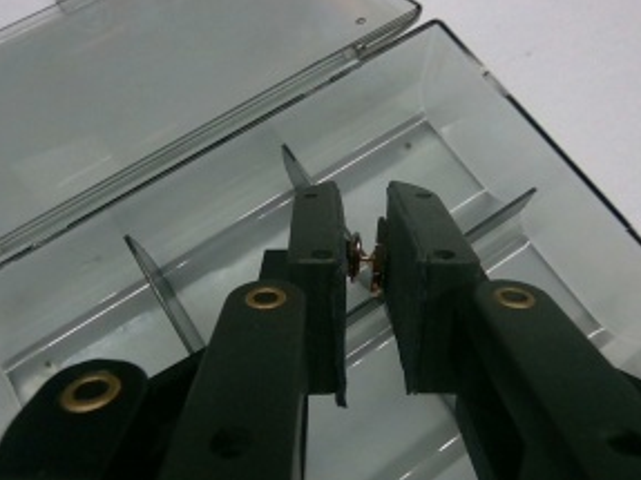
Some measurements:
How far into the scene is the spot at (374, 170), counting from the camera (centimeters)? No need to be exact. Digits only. 19
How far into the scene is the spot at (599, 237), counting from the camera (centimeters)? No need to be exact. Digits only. 14
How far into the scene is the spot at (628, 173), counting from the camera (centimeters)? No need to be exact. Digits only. 19
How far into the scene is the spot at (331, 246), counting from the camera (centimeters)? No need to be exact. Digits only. 9
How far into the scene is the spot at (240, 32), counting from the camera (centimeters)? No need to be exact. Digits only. 21
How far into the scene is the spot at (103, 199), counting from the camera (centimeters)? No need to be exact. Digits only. 14
